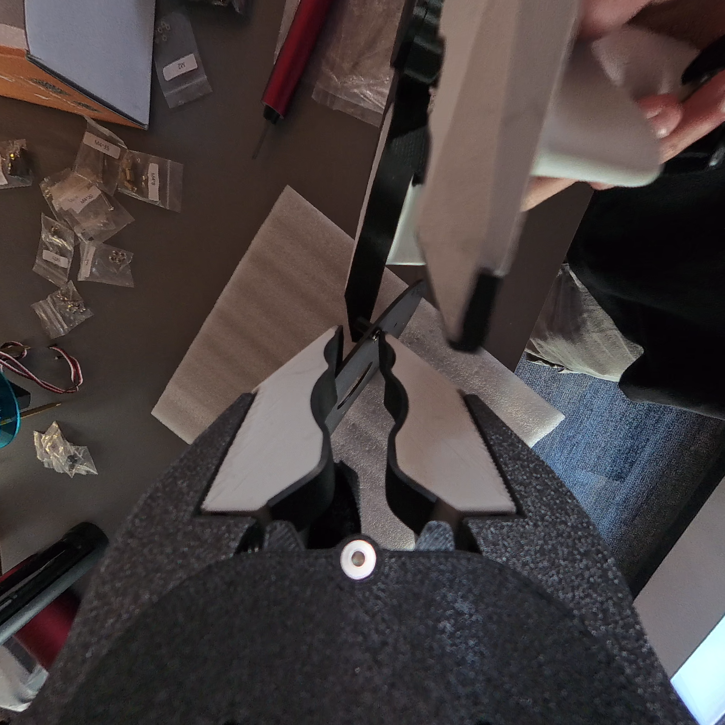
### Judging from the image, how far is the surface at (548, 45) from the surface at (46, 232), in centimetres?
44.2 cm

### camera distance: the surface at (291, 296) less than the surface at (631, 482)? Reply YES or NO.
YES

### How far would I have to move to get from the surface at (312, 301) to the surface at (568, 70) in a straight line, in centimetres?
22.8 cm

### How far is the surface at (548, 45) from me, looking through this camera, in centimetres?
5.1 cm

### depth of the surface at (715, 258)
Report lengths in centimetres.
23.2 cm

### Tell me which of the surface at (568, 70) and the surface at (312, 301) sits nearer to the lens.
the surface at (568, 70)

